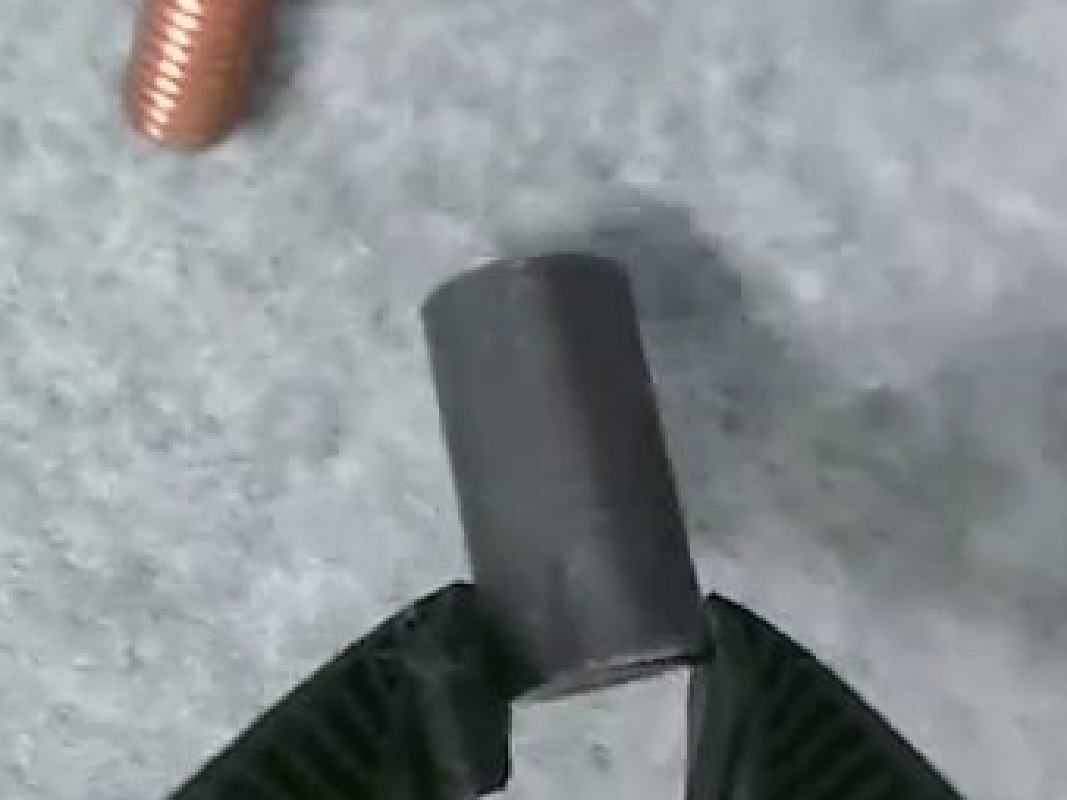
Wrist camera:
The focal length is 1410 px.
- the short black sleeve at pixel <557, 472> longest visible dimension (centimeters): 3.5
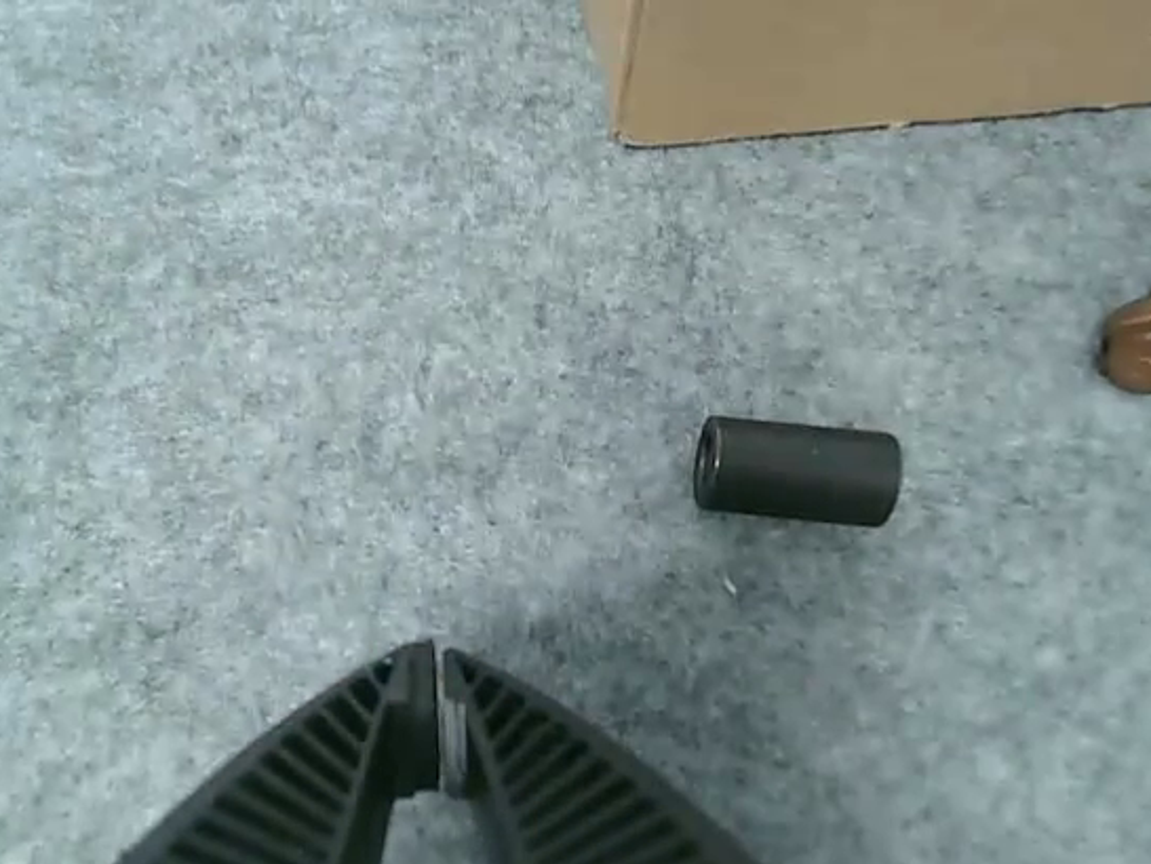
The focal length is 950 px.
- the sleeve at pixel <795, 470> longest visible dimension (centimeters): 3.6
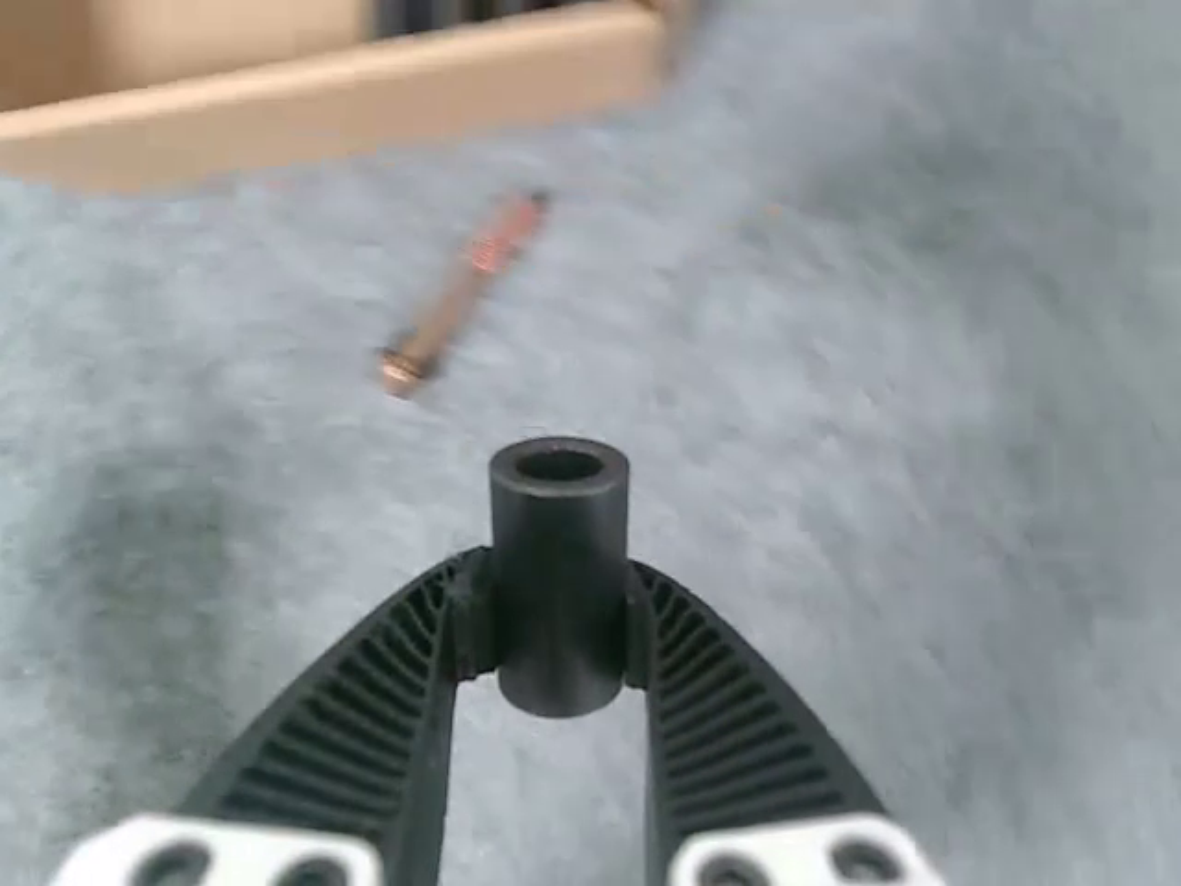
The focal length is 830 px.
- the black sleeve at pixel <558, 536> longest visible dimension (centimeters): 4.2
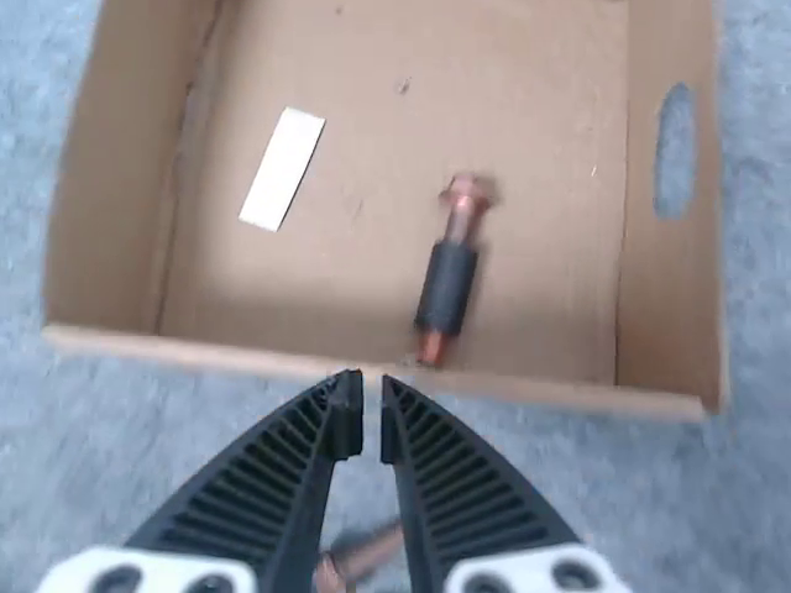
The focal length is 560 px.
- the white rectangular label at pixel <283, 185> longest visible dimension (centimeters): 5.3
